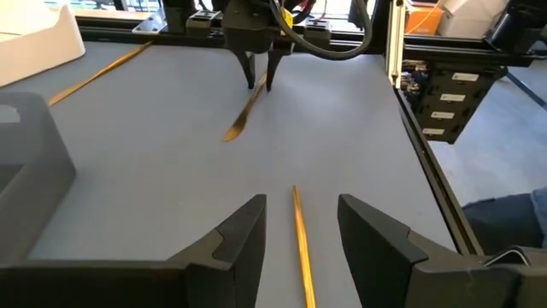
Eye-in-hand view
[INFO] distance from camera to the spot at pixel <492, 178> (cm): 134.6
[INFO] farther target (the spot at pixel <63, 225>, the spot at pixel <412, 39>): spot at pixel <412, 39>
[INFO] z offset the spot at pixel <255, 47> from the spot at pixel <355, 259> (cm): 19.8
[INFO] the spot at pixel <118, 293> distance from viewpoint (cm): 3.6
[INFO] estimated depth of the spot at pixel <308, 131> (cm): 33.9
